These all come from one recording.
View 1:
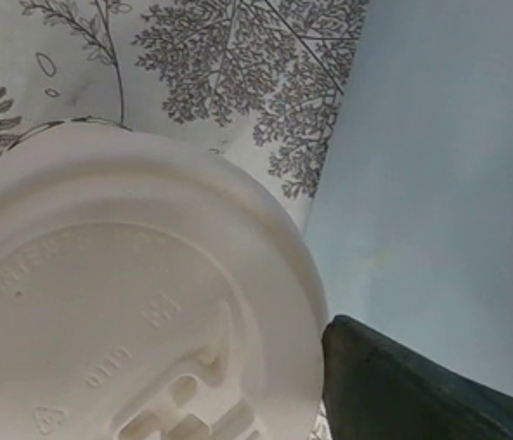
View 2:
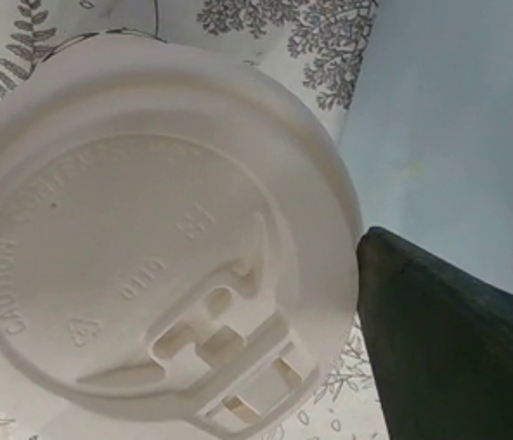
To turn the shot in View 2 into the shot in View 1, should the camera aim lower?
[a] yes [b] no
[b]
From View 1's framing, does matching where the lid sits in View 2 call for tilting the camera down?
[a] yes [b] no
[a]
